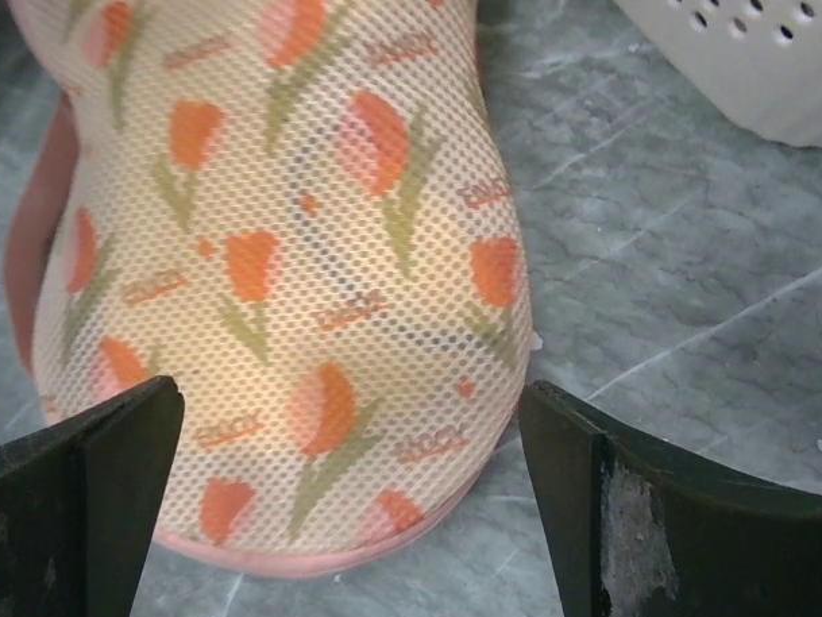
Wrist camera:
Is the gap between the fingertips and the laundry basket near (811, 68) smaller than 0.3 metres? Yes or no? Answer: yes
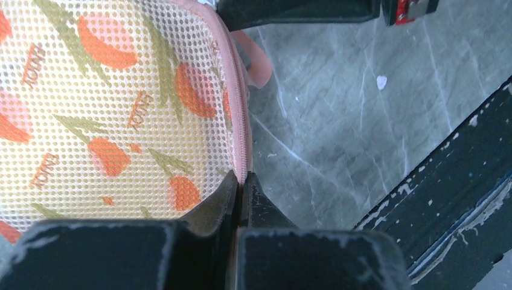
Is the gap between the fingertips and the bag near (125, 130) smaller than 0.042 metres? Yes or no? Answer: no
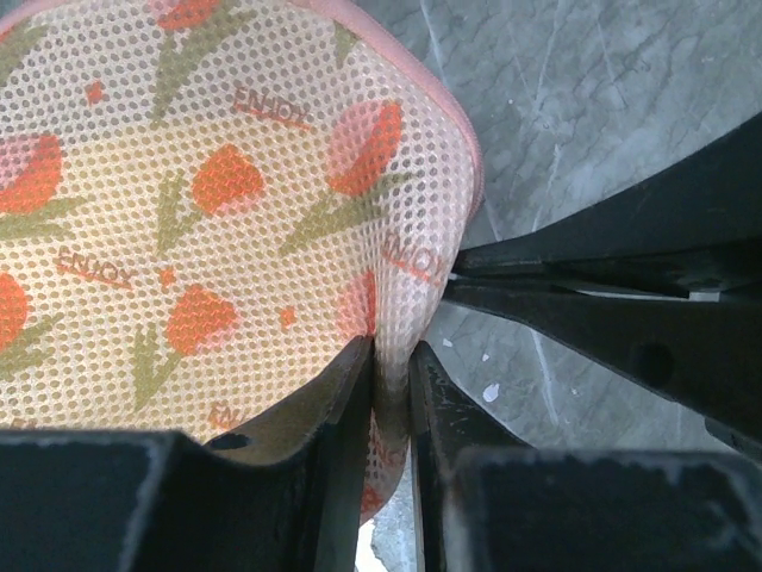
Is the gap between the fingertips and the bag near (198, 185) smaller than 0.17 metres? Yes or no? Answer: yes
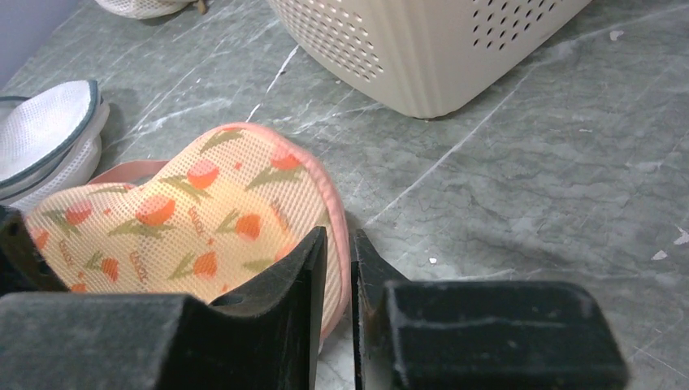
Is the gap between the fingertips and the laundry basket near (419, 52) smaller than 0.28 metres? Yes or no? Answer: yes
